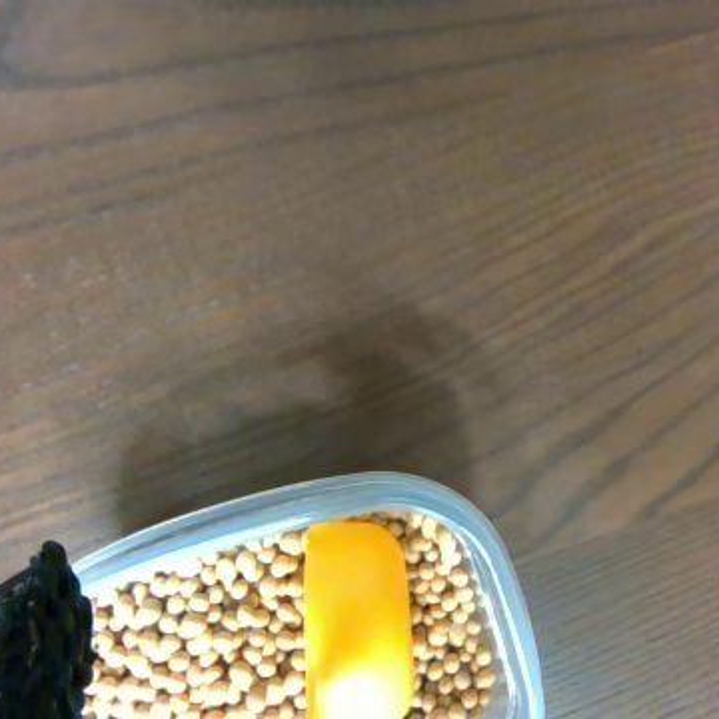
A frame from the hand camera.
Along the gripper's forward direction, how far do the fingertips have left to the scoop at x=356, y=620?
2.5 in
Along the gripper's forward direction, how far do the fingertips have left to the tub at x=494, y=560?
3.5 in
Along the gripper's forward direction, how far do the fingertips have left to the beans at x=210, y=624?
3.3 in
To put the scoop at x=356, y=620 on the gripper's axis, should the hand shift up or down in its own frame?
down
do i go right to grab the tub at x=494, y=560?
yes
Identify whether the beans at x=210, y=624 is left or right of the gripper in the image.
left
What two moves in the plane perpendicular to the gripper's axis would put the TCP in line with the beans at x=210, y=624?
left by 2.2 in and down by 3.8 in
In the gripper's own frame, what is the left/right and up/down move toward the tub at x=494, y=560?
right by 1.4 in and down by 2.9 in
